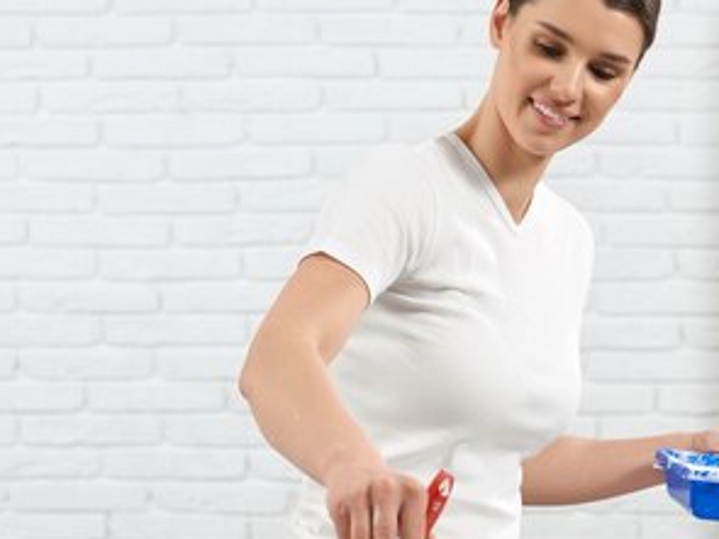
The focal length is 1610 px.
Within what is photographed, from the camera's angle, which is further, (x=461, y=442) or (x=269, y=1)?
(x=269, y=1)

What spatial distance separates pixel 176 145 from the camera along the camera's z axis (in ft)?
11.9

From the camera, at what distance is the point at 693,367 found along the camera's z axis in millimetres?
3594

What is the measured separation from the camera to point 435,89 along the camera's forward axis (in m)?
3.61

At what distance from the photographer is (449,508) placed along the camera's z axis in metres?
1.68

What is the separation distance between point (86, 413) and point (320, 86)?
0.90 m

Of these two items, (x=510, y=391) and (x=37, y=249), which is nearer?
(x=510, y=391)

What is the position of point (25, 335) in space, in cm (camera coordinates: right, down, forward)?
(-75, 15, 364)

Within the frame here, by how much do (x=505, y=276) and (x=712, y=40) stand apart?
6.81 ft

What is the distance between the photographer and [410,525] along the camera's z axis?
125cm

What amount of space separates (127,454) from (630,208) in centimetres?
126

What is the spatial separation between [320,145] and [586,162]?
1.96ft

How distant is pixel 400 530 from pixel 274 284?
7.82 feet

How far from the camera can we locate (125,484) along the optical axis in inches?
143

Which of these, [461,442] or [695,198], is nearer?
[461,442]

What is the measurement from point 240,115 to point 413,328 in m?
2.05

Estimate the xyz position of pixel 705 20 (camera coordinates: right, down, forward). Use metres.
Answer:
(0.78, -0.56, 3.61)

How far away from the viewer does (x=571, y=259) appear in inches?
71.3

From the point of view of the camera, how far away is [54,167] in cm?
365

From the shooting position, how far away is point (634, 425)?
3.60 metres

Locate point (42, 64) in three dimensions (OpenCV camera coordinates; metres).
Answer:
(-0.71, -0.46, 3.66)
